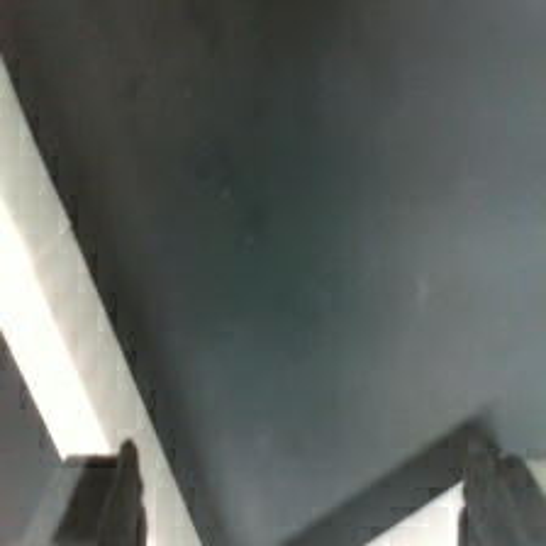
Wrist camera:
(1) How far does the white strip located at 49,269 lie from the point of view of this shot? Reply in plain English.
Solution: Relative to the camera, the white strip located at 49,269 sits at a depth of 137 millimetres.
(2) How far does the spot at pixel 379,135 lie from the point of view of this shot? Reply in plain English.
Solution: Relative to the camera, the spot at pixel 379,135 sits at a depth of 158 millimetres.
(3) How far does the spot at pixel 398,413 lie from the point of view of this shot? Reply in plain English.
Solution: Relative to the camera, the spot at pixel 398,413 sits at a depth of 184 millimetres.
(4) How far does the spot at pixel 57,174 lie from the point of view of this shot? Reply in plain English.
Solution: Relative to the camera, the spot at pixel 57,174 sits at a depth of 165 millimetres.
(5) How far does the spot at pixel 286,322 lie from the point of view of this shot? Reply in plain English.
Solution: Relative to the camera, the spot at pixel 286,322 sits at a depth of 177 millimetres.
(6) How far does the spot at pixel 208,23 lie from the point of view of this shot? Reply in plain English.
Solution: Relative to the camera, the spot at pixel 208,23 sits at a depth of 152 millimetres.
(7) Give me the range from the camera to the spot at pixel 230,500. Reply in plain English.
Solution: By my estimate, the spot at pixel 230,500 is 197 millimetres from the camera.
